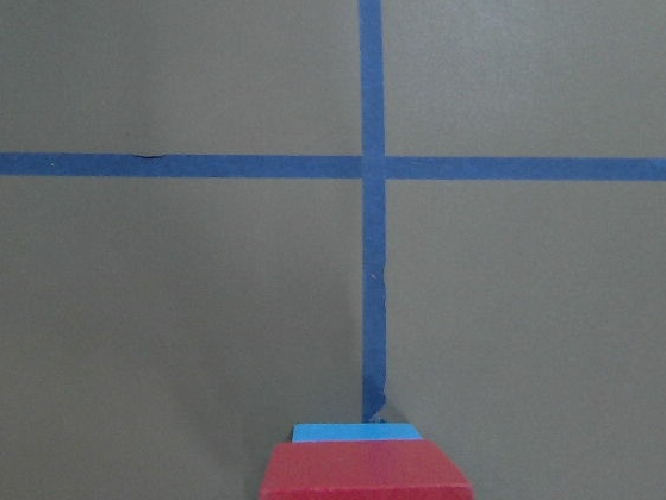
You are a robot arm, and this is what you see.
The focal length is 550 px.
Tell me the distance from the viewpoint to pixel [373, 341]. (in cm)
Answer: approx. 23.1 cm
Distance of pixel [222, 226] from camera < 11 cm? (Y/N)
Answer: N
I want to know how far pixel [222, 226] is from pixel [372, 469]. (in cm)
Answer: approx. 12.1 cm
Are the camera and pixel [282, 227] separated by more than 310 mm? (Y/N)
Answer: N
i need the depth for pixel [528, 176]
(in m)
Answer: approx. 0.239 m
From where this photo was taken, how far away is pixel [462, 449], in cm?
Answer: approx. 22.9 cm
